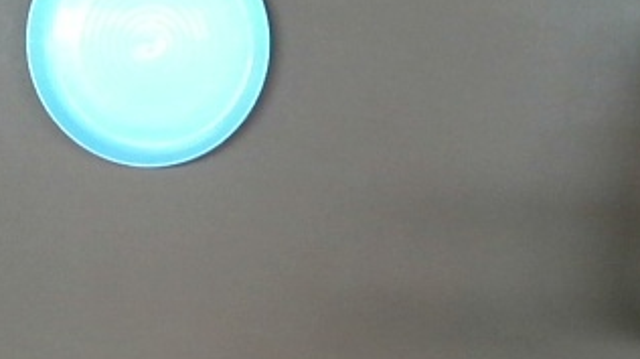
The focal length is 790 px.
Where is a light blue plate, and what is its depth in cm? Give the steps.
Pixel: (146, 25)
Endpoints: (27, 41), (268, 41)
Span in the image = 268 - 27 = 241 px
True span ~ 18.3 cm
Depth = focal length * true span / span in the image = 790 * 18.3 / 241 = 60.0 cm
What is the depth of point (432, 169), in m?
0.615
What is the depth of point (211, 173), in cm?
62.2
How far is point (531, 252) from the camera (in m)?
0.622
